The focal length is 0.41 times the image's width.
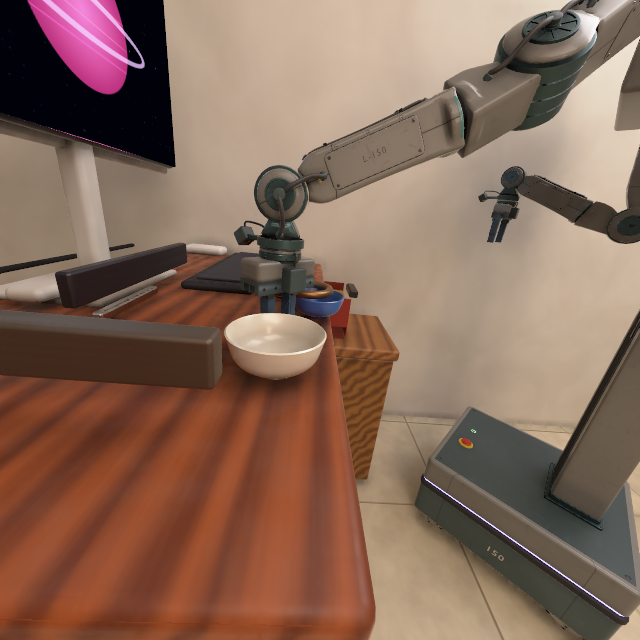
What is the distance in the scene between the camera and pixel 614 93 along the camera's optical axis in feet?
3.341

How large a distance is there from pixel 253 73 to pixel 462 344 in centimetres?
140.5

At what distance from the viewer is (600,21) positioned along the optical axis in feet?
1.048

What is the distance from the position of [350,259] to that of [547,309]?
96.8cm

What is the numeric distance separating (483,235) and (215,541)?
4.457ft

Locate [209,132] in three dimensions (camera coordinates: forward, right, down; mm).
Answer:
(1032, -406, -689)

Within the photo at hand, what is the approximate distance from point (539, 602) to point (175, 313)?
1.213m

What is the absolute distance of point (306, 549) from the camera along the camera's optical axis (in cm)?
18.3

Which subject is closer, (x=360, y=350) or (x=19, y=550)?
(x=19, y=550)

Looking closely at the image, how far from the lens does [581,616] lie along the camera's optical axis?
71.5cm

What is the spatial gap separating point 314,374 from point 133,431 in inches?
8.11

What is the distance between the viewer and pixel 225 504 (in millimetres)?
205

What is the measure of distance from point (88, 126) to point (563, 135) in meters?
1.495

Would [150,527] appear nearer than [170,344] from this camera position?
Yes

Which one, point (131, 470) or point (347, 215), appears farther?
point (347, 215)

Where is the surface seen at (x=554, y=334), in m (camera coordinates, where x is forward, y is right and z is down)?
(1.368, 1.143, 0.071)

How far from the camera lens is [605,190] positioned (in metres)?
1.137

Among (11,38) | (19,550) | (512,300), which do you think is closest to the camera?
(19,550)

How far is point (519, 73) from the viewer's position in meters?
0.332

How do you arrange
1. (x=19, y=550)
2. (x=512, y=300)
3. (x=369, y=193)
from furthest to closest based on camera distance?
(x=512, y=300) > (x=369, y=193) > (x=19, y=550)

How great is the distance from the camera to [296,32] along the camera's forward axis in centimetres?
93.5

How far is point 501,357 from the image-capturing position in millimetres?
1408

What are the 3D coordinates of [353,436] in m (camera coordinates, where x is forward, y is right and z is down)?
(1.043, 0.124, 0.433)
